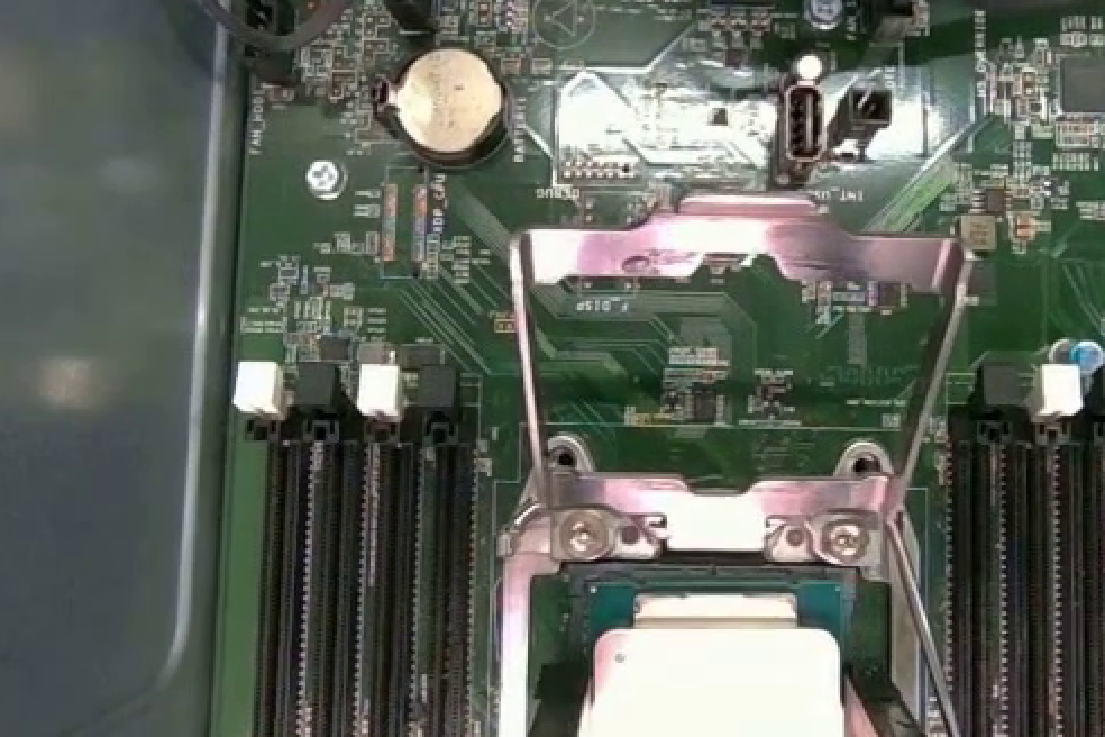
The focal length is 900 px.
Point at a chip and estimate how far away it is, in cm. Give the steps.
Pixel: (1088, 77)
Endpoints: (1089, 57), (1089, 113)
Size in pixels = 113 − 57 = 56 px
Physical size ≈ 1.1 cm
Distance from the camera = focal length × physical size / size in pixels = 900 × 1.1 / 56 = 17.7 cm
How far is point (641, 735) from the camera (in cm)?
15.1
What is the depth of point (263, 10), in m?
0.16
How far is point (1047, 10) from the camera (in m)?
0.17
